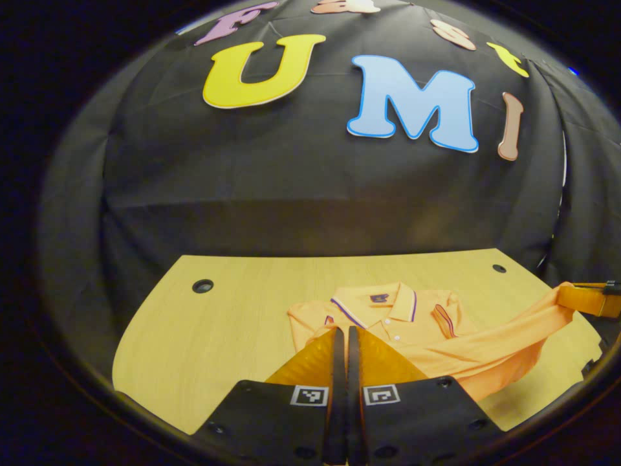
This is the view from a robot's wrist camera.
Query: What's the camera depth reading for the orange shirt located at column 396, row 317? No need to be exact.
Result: 337 millimetres
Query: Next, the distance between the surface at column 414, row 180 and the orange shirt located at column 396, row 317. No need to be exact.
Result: 392 millimetres
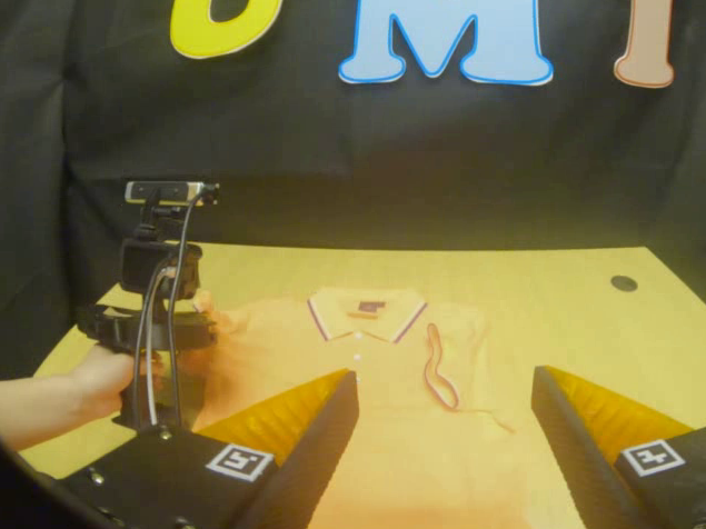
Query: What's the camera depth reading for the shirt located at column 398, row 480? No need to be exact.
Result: 290 millimetres
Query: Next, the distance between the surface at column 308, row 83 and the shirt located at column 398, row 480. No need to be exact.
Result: 639 millimetres
